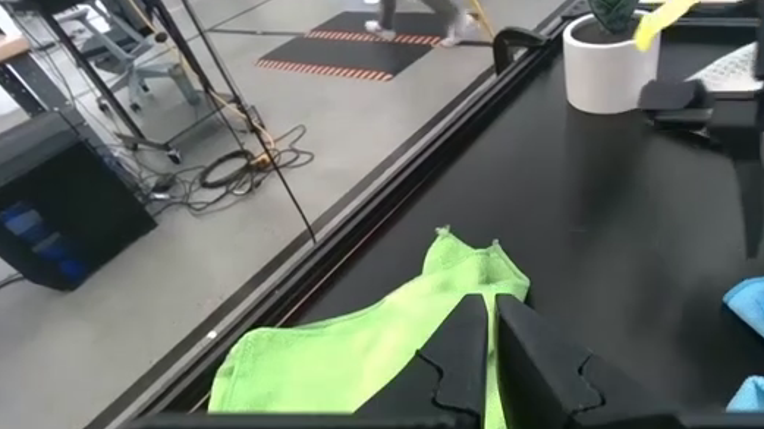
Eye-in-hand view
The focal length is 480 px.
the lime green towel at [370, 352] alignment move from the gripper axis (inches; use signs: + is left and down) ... (+2.5, +5.2)
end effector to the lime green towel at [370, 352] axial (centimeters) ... 18.5
